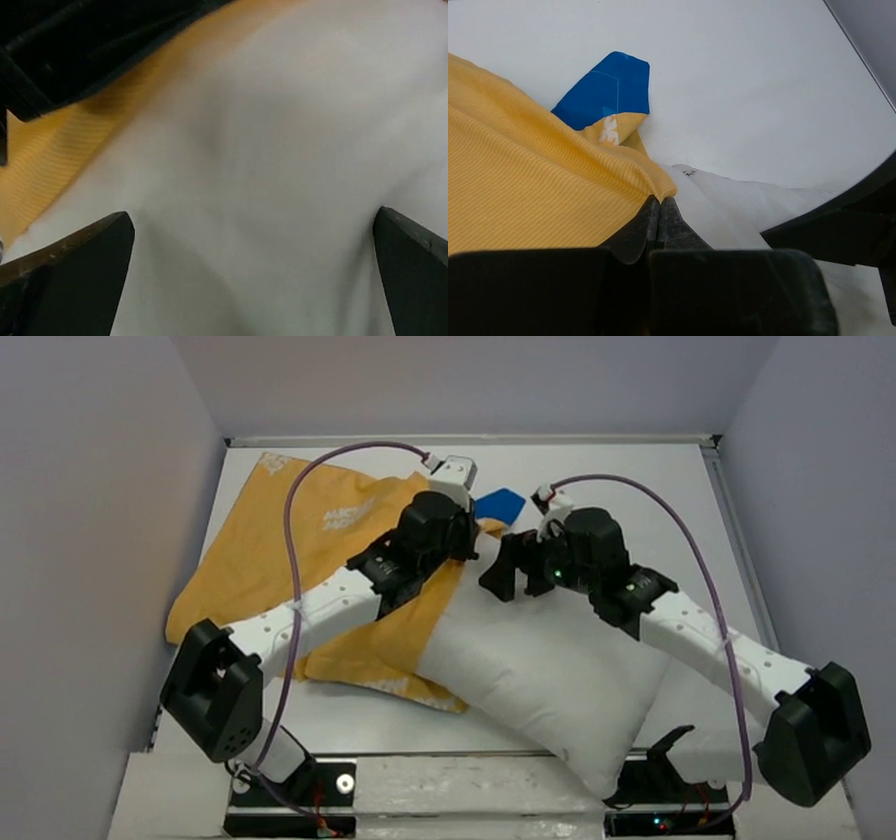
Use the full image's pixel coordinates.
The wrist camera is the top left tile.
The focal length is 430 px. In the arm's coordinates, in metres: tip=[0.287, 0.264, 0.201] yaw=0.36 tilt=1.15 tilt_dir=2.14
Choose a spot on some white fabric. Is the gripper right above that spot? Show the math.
White fabric: at (276, 183)
Going straight down, the gripper lands at: (251, 214)
Offset right in the picture ≈ 0.009 m
Offset up in the picture ≈ 0.010 m
Picture right, in the arm's axes = (cos(yaw), sin(yaw)) = (cos(0.36), sin(0.36)) = (0.936, 0.352)
Picture up, in the arm's axes = (-sin(yaw), cos(yaw)) = (-0.352, 0.936)
Move = offset right * picture right + offset up * picture up = 0.009 * (0.936, 0.352) + 0.010 * (-0.352, 0.936) = (0.005, 0.013) m
Goal = tip + move = (0.287, 0.264) + (0.005, 0.013) = (0.292, 0.277) m
Distance to move = sqrt(0.005^2 + 0.013^2) = 0.014 m
Lined up (within 0.02 m)? 0.014 < 0.02, so yes
